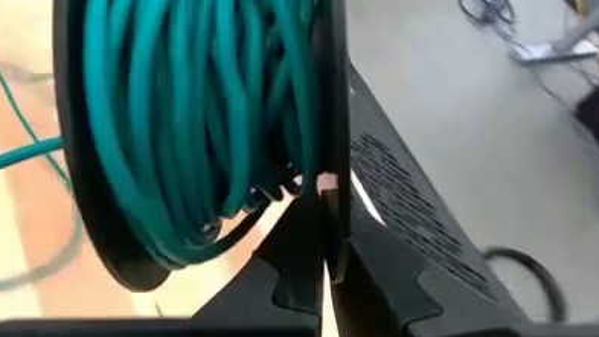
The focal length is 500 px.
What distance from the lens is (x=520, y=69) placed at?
2194 millimetres

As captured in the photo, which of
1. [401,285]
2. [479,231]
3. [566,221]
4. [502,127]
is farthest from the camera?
[502,127]

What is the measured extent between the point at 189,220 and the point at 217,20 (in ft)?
0.12

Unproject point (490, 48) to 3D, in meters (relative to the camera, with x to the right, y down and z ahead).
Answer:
(0.843, -0.536, 2.187)

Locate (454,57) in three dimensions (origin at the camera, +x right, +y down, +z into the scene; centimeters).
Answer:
(63.6, -45.9, 202.4)

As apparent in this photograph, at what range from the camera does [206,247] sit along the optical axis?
0.10 metres

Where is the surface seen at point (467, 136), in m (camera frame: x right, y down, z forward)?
(0.591, -0.116, 1.768)

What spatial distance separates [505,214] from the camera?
1.63 m

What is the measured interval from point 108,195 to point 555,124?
226.7cm

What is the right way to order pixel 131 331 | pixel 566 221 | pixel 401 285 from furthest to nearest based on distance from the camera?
pixel 566 221 → pixel 401 285 → pixel 131 331

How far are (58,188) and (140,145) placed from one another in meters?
0.22

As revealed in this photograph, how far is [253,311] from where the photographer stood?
0.06 m

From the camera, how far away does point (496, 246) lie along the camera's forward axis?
5.012ft

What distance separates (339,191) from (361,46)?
70.10 inches

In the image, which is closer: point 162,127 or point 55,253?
point 162,127

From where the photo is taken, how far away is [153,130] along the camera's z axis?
86mm

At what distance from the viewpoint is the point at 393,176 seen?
658 mm

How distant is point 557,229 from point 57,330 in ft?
6.20

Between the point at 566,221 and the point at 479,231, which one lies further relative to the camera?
the point at 566,221

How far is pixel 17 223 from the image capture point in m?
0.26

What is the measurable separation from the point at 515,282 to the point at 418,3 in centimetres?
124.2

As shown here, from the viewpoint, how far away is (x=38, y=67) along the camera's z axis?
310 mm
